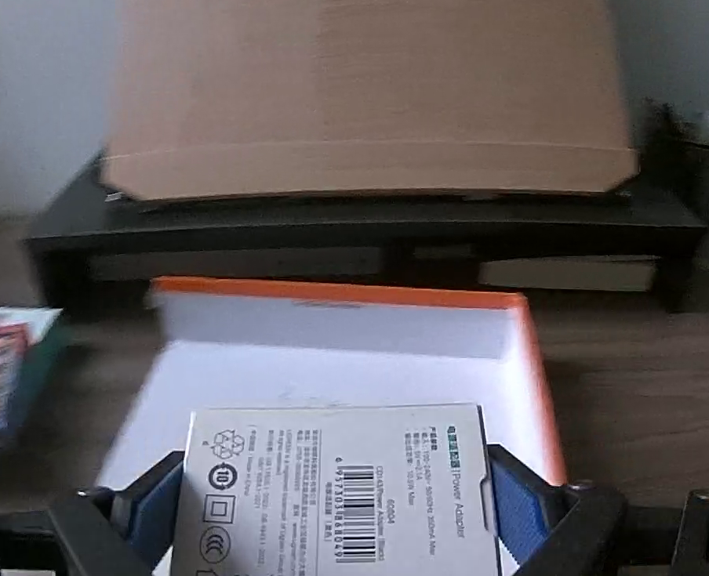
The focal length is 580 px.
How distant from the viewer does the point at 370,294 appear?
1.187 ft

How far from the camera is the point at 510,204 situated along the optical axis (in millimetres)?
396

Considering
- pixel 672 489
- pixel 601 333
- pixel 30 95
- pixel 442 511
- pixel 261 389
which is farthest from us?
pixel 30 95

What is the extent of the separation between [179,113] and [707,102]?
552 millimetres

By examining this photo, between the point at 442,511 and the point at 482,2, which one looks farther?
the point at 482,2

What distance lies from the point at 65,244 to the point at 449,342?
271 mm

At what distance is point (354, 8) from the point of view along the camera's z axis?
408 mm

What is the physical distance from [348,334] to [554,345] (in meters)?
0.145

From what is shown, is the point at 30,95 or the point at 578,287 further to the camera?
the point at 30,95

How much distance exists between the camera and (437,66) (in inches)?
16.12

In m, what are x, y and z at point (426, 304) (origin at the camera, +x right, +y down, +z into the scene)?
(0.044, 0.010, 0.360)

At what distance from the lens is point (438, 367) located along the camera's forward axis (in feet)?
1.201

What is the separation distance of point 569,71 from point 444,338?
233 mm

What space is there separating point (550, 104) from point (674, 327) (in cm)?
19.6

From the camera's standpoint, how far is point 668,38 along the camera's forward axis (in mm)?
514

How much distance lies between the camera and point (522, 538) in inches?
4.06

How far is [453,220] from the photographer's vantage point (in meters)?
0.377

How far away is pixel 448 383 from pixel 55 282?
29.1 centimetres

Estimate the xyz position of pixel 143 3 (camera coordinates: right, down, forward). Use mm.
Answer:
(-164, -229, 405)

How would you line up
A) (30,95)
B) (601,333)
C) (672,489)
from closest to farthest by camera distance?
(672,489)
(601,333)
(30,95)

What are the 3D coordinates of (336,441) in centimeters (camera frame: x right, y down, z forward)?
(-0.4, 3.5, 13.0)

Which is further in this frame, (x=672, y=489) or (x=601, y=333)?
(x=601, y=333)

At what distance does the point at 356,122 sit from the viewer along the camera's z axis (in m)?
0.407
